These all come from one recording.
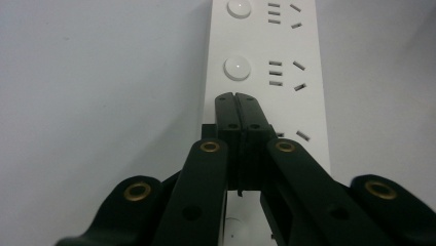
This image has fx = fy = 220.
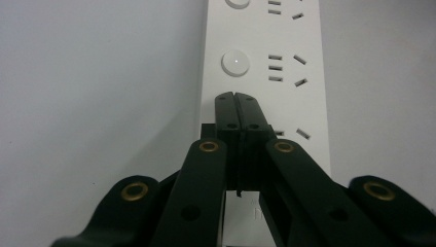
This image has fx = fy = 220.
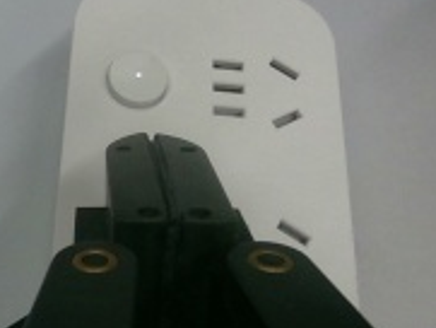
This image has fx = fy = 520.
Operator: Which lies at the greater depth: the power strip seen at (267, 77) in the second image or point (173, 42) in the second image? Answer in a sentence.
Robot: That would be point (173, 42) in the second image.
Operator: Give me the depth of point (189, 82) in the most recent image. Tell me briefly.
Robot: Estimated at 132 millimeters.
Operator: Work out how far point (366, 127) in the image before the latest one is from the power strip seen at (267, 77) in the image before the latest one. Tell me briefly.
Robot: Roughly 89 millimeters in a straight line.
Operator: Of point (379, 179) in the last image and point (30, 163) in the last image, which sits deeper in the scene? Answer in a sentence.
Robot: Point (379, 179) in the last image is further away.
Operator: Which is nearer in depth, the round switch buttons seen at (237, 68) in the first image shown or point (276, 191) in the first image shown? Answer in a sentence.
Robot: The nearer one is point (276, 191) in the first image shown.
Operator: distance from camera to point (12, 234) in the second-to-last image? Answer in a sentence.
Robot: The depth is 113 millimeters.
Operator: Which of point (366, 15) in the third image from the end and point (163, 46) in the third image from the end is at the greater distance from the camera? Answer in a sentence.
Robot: I'd go with point (366, 15) in the third image from the end.
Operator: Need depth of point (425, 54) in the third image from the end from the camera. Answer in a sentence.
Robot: It's roughly 186 millimeters from the lens.
